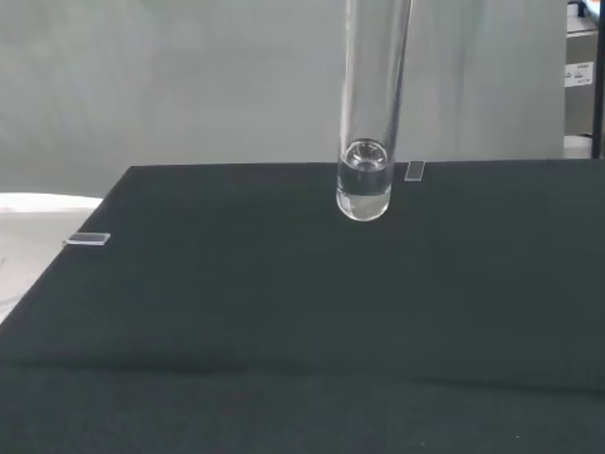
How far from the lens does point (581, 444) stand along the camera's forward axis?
51.5 centimetres

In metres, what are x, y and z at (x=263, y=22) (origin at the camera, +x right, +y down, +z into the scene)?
(-0.091, -0.478, 1.799)

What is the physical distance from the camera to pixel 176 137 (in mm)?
2039

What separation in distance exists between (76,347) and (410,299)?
0.29 metres

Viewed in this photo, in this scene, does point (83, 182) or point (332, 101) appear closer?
point (332, 101)

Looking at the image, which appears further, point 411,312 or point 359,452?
point 411,312

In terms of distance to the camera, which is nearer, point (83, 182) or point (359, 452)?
point (359, 452)

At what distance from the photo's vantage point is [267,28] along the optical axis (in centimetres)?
180.6

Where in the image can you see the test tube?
[371, 107]

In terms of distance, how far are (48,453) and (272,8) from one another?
4.548ft

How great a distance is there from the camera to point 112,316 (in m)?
0.70

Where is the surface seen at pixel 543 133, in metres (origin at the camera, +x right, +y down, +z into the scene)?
(0.583, -0.225, 1.862)

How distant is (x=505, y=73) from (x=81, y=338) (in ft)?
4.51

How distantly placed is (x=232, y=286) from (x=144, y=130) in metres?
1.41

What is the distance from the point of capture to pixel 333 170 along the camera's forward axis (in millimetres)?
871

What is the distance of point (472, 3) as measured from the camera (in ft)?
5.55

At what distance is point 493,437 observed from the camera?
529 millimetres

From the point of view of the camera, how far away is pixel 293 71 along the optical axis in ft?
6.10
